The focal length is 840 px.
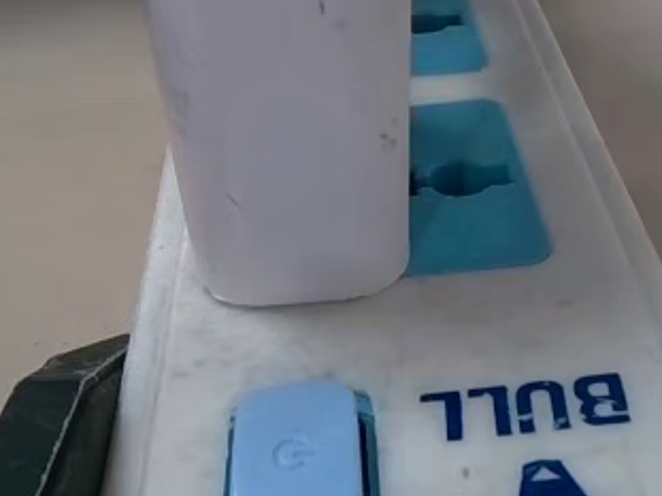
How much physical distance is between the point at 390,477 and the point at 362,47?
36mm

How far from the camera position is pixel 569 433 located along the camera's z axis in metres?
0.07

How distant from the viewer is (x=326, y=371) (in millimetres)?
77

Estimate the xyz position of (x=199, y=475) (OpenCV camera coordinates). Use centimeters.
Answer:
(-1.1, 1.9, 7.0)

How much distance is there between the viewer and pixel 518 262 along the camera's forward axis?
87mm

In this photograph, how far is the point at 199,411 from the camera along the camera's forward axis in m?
0.07

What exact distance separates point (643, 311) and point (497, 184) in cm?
2.6

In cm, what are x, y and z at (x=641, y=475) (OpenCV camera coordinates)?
(2.5, 1.9, 6.8)

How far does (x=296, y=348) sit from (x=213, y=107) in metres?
0.02

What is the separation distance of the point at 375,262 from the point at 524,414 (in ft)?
0.07

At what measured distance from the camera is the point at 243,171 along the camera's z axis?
7.7cm

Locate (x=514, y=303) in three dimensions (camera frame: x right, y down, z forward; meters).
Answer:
(0.018, 0.006, 0.083)

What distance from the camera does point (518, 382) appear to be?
0.08 meters

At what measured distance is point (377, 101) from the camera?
0.07 m

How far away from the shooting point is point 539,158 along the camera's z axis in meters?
0.10

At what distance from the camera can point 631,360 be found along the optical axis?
0.249 ft

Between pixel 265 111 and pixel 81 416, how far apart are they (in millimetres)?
31

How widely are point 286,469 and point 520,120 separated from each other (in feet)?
0.19
